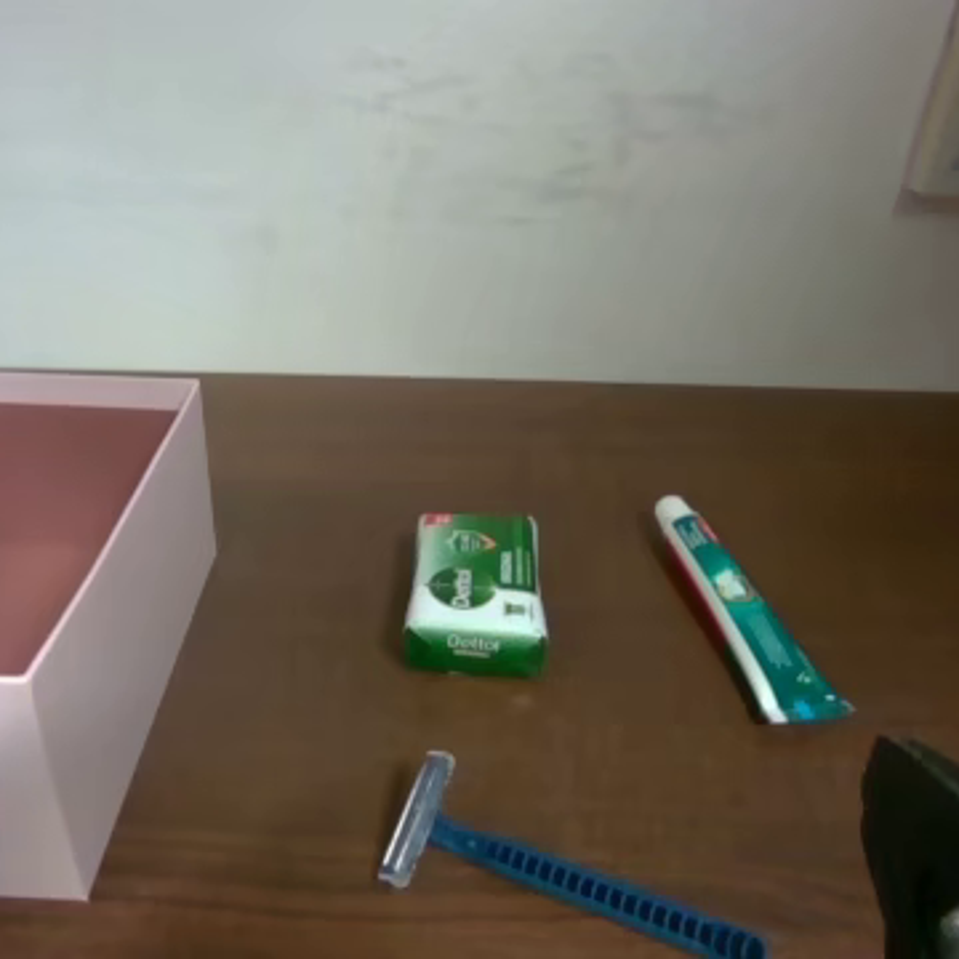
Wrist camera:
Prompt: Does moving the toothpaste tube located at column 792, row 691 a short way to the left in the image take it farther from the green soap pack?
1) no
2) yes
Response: 1

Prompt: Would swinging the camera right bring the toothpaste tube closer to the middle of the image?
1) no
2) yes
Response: 2

